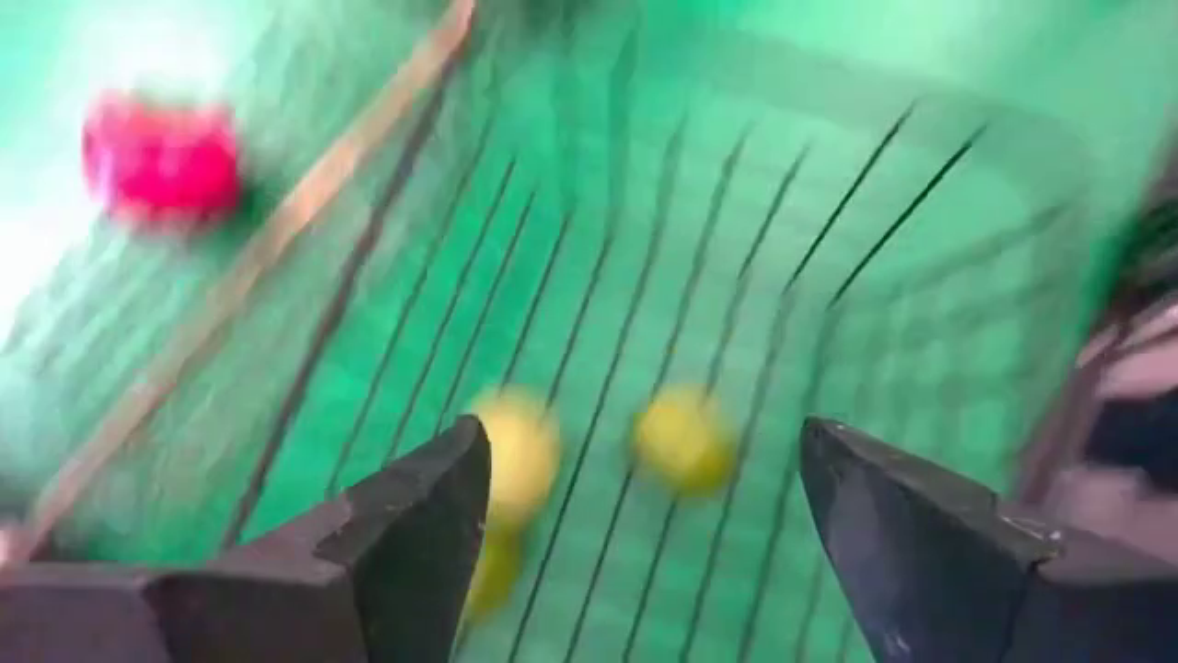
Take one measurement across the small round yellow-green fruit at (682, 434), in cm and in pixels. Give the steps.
Real size ≈ 4.8 cm
Edges: (648, 409), (731, 470)
Apparent size = √((731 - 648)² + (470 - 409)²) = 103 px
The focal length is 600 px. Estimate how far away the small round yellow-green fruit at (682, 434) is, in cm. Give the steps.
Distance from the camera = focal length · real size / apparent size = 600 · 4.8 / 103 = 28.0 cm
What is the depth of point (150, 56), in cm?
36.0
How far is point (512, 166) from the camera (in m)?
0.333
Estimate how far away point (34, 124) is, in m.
0.353
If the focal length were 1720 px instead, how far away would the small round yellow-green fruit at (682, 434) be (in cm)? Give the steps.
Distance from the camera = focal length · real size / apparent size = 1720 · 4.8 / 103 = 80.2 cm
